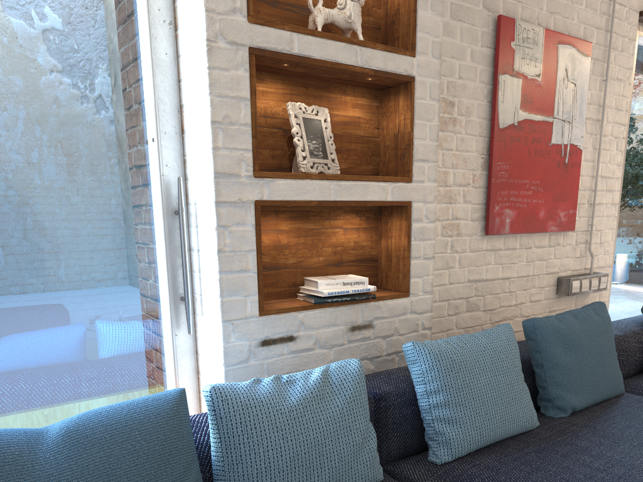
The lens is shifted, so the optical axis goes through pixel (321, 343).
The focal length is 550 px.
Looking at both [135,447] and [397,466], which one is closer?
[135,447]

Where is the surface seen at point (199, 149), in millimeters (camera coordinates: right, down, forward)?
(-374, -595, 1678)

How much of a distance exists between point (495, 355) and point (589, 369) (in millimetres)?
570

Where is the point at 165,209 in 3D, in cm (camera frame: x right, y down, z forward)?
(-51, -43, 177)

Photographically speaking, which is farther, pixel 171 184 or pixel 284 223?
pixel 284 223

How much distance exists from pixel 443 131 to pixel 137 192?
1339 millimetres

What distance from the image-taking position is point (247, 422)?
1410mm

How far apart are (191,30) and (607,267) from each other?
2803 mm

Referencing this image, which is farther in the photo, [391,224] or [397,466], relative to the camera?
[391,224]

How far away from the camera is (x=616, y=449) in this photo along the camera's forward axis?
1856 mm

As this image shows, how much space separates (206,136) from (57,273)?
621 mm

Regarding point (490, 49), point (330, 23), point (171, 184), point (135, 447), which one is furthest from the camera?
point (490, 49)

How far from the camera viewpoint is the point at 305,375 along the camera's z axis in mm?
1591

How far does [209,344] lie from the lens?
1.83 metres

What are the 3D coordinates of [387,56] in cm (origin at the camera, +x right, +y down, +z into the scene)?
(23, -100, 192)

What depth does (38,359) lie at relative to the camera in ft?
5.56

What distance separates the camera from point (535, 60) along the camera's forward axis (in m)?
2.58

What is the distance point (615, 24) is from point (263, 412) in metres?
2.99

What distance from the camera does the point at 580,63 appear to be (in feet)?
9.14

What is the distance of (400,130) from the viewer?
2.08m

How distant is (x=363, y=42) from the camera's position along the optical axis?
1.85 m

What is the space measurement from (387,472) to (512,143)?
1714 mm

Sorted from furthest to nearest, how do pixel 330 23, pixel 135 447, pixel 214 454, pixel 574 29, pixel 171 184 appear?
pixel 574 29 > pixel 330 23 > pixel 171 184 > pixel 214 454 > pixel 135 447
